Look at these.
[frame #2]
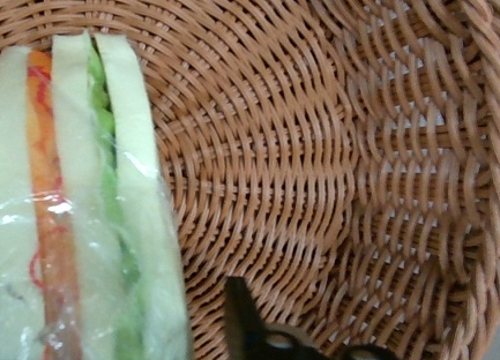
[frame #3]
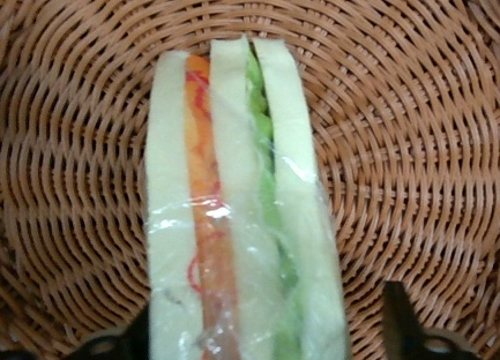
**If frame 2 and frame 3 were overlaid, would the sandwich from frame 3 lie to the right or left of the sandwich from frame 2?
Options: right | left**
right

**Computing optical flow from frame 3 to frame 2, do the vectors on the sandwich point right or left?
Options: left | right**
left

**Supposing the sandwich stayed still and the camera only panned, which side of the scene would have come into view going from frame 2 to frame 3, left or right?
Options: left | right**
left

